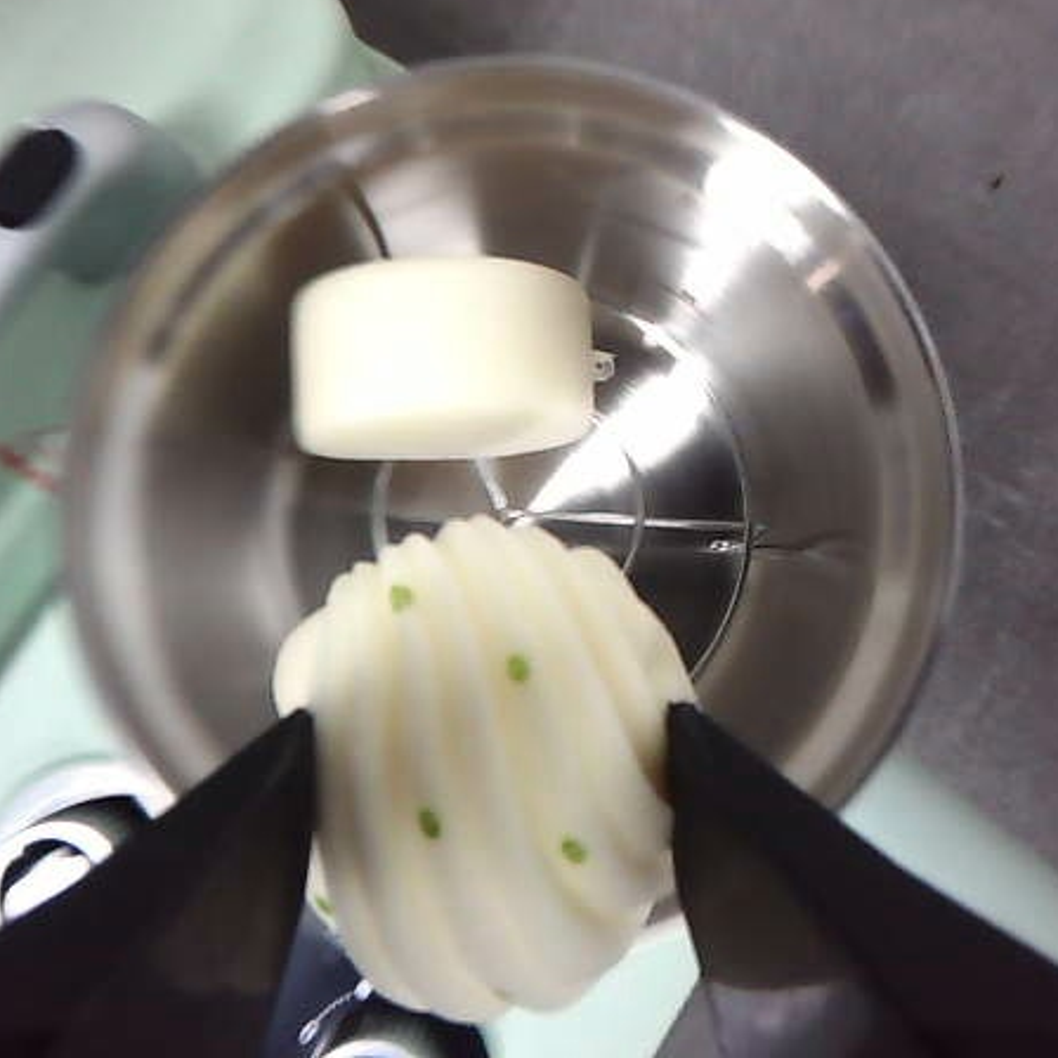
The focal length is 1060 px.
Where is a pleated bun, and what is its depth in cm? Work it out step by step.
Location: (487, 752)
Opposite edges: (454, 522), (539, 1008)
Apparent span = √((539 − 454)² + (1008 − 522)²) = 493 px
Physical span ≈ 5.4 cm
Distance = focal length × physical span / apparent span = 1060 × 5.4 / 493 = 11.6 cm
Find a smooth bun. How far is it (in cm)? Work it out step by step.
Location: (438, 357)
Opposite edges: (446, 259), (453, 462)
Apparent span = √((453 − 446)² + (462 − 259)²) = 203 px
Physical span ≈ 4.0 cm
Distance = focal length × physical span / apparent span = 1060 × 4.0 / 203 = 20.9 cm
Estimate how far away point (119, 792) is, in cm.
25.4
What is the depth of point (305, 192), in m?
0.197
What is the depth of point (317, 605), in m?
0.237
